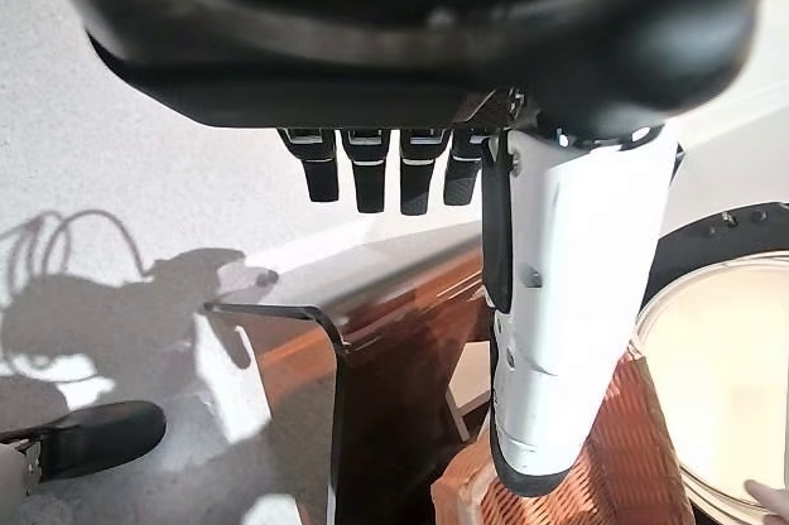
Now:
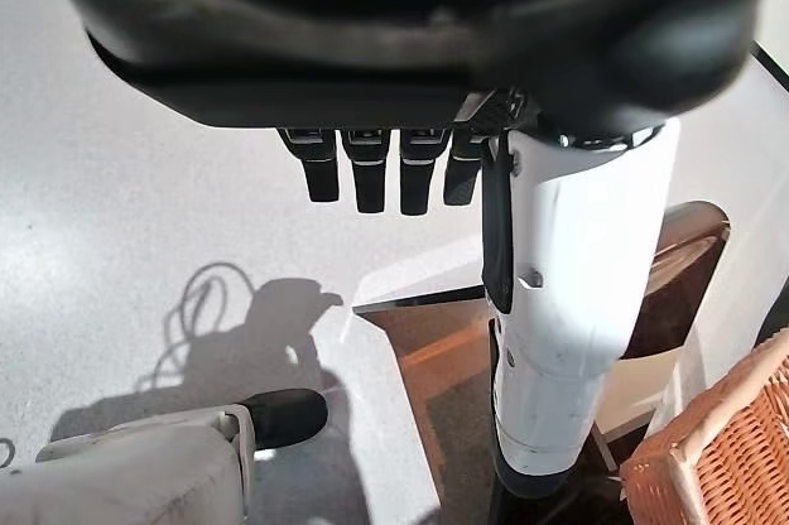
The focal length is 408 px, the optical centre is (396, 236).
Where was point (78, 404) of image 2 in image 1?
out of view
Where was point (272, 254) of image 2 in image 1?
[98, 243]
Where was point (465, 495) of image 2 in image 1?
[322, 489]
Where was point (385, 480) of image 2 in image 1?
[235, 486]
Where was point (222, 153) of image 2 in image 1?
[29, 113]
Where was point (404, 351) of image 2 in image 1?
[264, 348]
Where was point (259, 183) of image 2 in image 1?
[82, 155]
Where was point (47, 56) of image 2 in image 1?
out of view
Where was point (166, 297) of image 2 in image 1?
out of view
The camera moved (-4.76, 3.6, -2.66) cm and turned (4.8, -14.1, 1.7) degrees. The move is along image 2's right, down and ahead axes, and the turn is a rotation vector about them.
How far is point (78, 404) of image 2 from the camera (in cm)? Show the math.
Same point in image 1: out of view, so can't triangulate
Estimated depth ≈ 46.6 cm
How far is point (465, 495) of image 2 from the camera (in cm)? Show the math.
Same point in image 1: (322, 489)
Lens distortion: small
With the camera's turn undone = (322, 489) rotated by (-4.8, 14.1, -1.7) degrees = (430, 536)
Disparity in y = 536 − 495 = 41 px
Pixels from centre = 536 − 236 = 300 px
Depth = (focal length × move down − pixels from centre × move ahead) ÷ disparity = (408 × 3.6 − 300 × (-2.66)) ÷ 41 = (1468.8 − (-798)) ÷ 41 = 2266.8 ÷ 41 = 55.3 cm
